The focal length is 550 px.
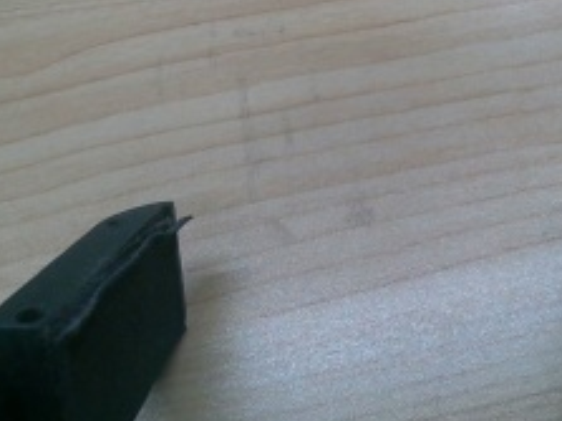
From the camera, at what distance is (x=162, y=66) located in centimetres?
14.2

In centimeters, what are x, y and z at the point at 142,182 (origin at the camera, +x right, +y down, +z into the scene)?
(-3.1, -0.6, 12.9)

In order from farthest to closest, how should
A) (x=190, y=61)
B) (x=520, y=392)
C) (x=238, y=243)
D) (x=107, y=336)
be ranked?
(x=190, y=61) → (x=238, y=243) → (x=520, y=392) → (x=107, y=336)

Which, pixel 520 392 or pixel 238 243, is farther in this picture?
pixel 238 243

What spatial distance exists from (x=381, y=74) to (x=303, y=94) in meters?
0.02

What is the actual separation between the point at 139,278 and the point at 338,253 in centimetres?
4.8

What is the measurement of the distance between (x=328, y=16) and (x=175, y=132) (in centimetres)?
5.1

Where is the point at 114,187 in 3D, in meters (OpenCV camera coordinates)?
(-0.037, -0.005, 0.129)

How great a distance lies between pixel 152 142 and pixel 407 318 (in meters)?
0.07

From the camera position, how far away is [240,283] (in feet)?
0.38

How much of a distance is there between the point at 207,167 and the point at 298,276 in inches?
1.32

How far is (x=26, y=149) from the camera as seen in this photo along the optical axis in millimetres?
137

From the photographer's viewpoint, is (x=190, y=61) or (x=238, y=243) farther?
(x=190, y=61)

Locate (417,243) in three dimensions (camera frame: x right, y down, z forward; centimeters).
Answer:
(2.9, 0.7, 11.5)

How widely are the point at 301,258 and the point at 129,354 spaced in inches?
1.84

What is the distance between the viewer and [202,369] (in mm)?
110

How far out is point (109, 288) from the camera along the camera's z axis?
0.07 m

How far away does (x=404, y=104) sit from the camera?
0.423 feet

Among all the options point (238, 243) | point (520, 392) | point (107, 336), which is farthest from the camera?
point (238, 243)

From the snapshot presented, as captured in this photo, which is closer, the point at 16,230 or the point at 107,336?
the point at 107,336

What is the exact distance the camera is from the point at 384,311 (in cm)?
11.0

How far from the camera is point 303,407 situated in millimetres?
104

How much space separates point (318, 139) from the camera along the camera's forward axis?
0.419 feet
